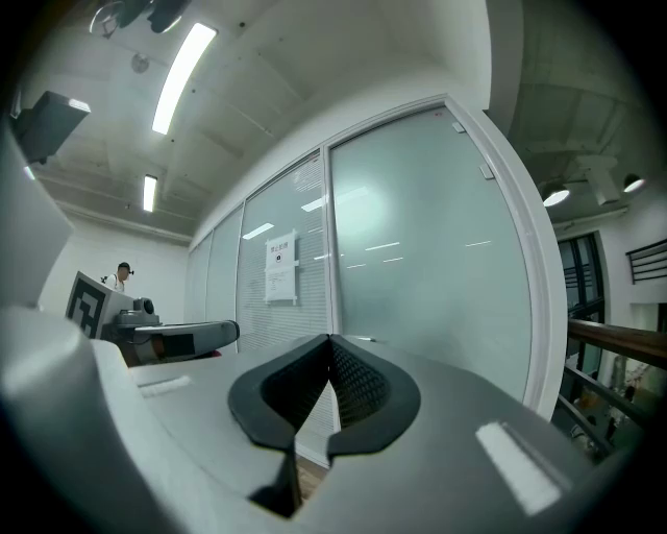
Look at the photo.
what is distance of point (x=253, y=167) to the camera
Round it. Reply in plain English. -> Relative to the camera, point (x=253, y=167) sits at a depth of 156 cm.
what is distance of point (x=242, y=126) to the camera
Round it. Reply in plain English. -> Relative to the camera, point (x=242, y=126) sits at a depth of 166 cm.
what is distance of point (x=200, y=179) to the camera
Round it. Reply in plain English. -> Relative to the camera, point (x=200, y=179) sits at a depth of 232 cm.
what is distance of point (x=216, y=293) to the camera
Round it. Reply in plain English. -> Relative to the camera, point (x=216, y=293) sits at a depth of 158 cm.
